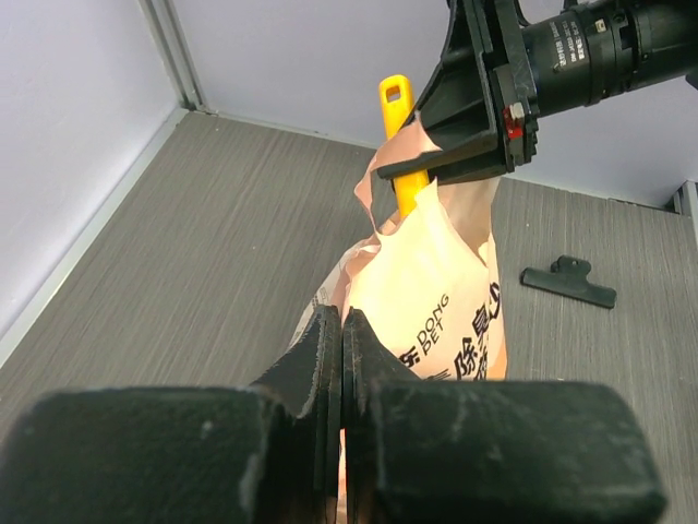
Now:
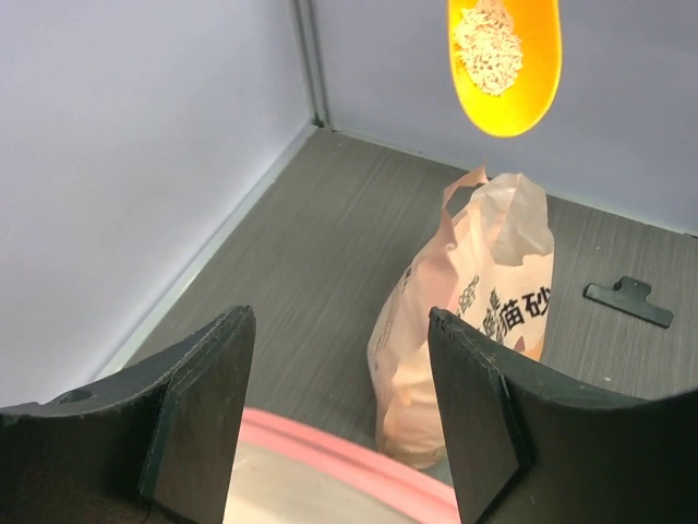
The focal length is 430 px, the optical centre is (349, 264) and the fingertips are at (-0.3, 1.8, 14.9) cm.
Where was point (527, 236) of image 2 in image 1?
[475, 222]
